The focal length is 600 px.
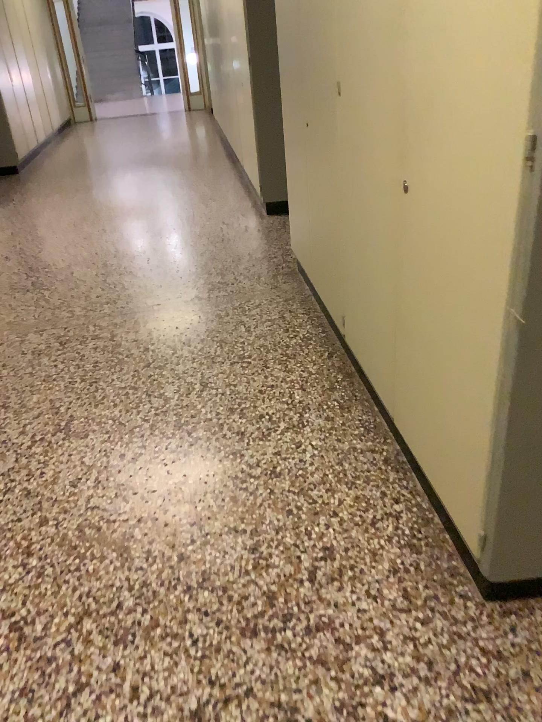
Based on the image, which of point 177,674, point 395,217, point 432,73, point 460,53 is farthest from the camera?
point 395,217

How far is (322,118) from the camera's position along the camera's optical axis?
94.5 inches

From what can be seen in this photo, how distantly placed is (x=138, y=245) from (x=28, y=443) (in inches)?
95.5

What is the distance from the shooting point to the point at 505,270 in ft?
3.77

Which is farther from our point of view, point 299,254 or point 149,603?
point 299,254

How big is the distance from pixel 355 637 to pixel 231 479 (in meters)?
0.73

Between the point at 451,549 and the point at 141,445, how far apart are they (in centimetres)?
120

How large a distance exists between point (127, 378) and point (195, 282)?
1.17 m

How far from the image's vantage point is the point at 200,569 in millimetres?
1756

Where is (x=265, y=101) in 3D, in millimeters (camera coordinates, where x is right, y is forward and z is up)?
(-26, 3506, 1469)

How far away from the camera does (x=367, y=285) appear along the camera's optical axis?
2139 millimetres

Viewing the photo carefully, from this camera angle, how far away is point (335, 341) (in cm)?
289

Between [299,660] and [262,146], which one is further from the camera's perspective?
[262,146]

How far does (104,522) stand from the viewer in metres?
1.97

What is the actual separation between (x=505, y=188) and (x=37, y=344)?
8.94 feet

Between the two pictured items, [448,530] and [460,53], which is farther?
[448,530]

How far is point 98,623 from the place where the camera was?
5.32 feet

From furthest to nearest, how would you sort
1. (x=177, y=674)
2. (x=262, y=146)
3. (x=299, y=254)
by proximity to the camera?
1. (x=262, y=146)
2. (x=299, y=254)
3. (x=177, y=674)

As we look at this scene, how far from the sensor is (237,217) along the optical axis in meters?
4.89

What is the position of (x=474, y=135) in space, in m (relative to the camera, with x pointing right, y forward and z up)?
(0.41, 1.19, 0.43)

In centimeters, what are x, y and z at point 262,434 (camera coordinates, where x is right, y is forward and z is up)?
(-3, 231, -31)

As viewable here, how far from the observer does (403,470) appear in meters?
2.05

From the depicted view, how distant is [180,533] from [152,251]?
2.88 metres
